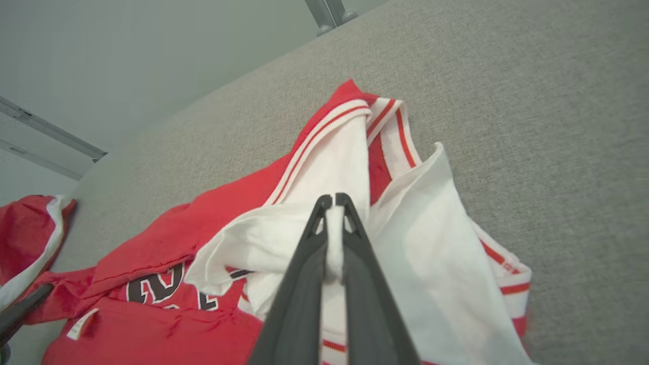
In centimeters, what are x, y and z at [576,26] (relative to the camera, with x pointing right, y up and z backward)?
(17.9, 11.0, -16.6)

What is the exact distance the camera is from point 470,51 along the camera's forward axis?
0.20 metres

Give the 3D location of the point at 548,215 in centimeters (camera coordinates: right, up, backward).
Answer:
(11.4, -1.7, -12.4)

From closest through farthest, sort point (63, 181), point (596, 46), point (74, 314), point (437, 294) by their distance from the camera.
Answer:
point (437, 294) < point (596, 46) < point (74, 314) < point (63, 181)

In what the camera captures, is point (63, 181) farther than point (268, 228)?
Yes

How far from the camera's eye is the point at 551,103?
0.15m

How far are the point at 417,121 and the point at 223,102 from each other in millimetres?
274

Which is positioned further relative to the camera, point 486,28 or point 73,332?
point 73,332

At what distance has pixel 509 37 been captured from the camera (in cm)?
18.6

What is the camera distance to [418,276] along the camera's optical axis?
0.12 metres

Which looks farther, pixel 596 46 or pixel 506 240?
pixel 596 46

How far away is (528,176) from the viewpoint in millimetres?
135

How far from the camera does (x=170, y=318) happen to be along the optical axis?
0.633 feet

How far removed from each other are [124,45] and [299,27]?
1.499ft

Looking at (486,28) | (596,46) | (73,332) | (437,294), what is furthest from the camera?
(73,332)

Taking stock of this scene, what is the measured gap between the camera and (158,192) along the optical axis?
29.9 cm

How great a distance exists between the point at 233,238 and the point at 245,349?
86mm

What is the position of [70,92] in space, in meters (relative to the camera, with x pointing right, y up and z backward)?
(-0.777, 0.275, -0.733)

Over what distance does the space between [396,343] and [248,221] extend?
0.293ft

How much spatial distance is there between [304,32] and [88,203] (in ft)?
1.89

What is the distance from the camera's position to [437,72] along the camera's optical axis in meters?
0.20

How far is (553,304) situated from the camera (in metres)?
0.11

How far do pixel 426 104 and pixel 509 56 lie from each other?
6.8cm
